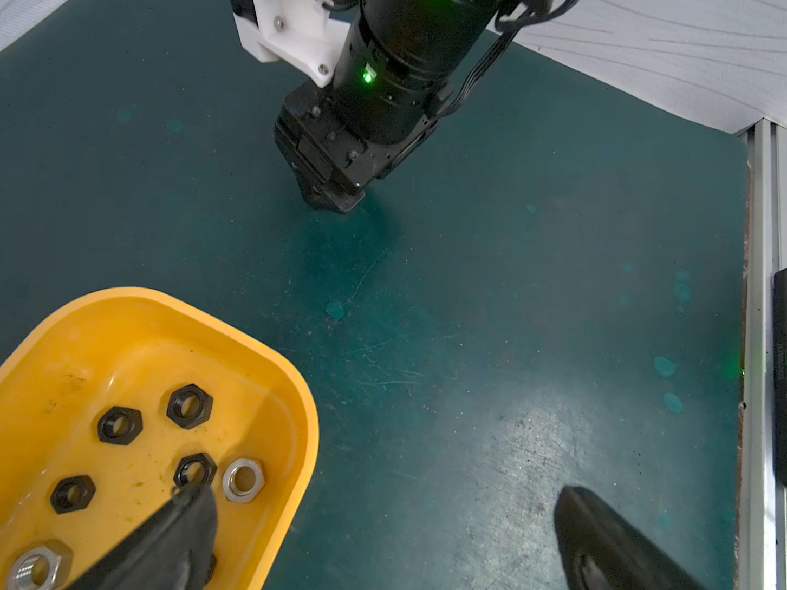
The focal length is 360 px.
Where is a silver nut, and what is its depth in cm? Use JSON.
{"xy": [241, 491], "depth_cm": 23.1}
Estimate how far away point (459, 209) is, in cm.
33.1
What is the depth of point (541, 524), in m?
0.250
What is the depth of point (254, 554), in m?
0.206
